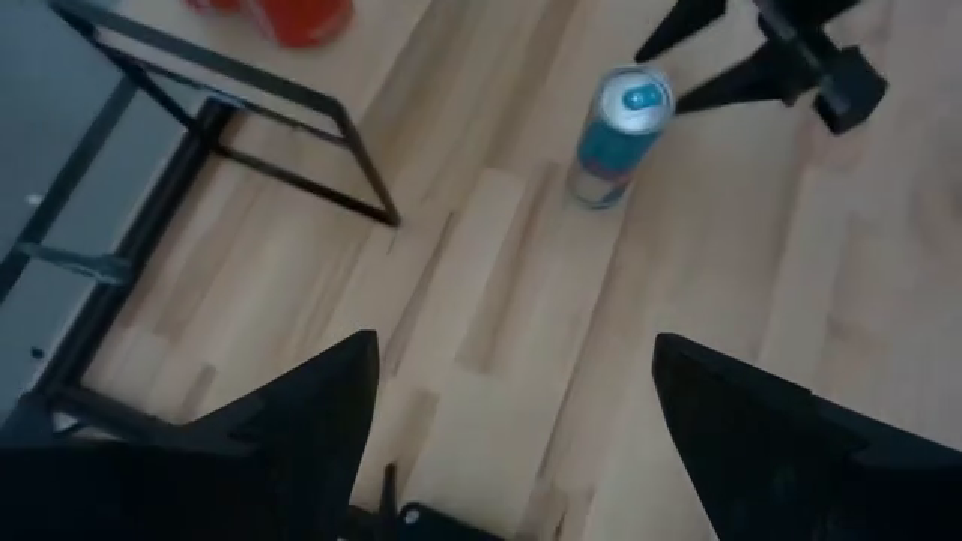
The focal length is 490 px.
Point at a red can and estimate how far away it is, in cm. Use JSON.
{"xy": [298, 23], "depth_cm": 28.8}
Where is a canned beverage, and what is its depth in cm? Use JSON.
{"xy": [633, 107], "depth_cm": 30.8}
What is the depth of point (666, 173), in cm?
44.5
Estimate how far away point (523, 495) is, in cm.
37.7
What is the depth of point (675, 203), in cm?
43.8
